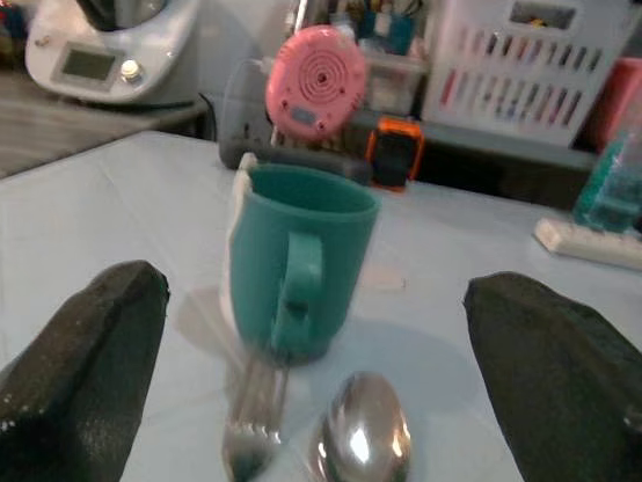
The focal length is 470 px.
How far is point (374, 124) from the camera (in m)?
0.692
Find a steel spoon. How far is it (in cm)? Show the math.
Position in the image: (359, 451)
Opposite edges: (317, 434), (404, 480)
Apparent size = √((404 - 317)² + (480 - 434)²) = 98 px
True size ≈ 4.3 cm
Distance from the camera = focal length · true size / apparent size = 470 · 4.3 / 98 = 20.6 cm
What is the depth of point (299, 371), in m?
0.264
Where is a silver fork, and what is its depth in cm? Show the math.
Position in the image: (252, 440)
Opposite edges: (222, 443), (276, 451)
Apparent size = √((276 - 222)² + (451 - 443)²) = 55 px
True size ≈ 2.4 cm
Distance from the camera = focal length · true size / apparent size = 470 · 2.4 / 55 = 20.5 cm
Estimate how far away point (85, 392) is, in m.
0.063
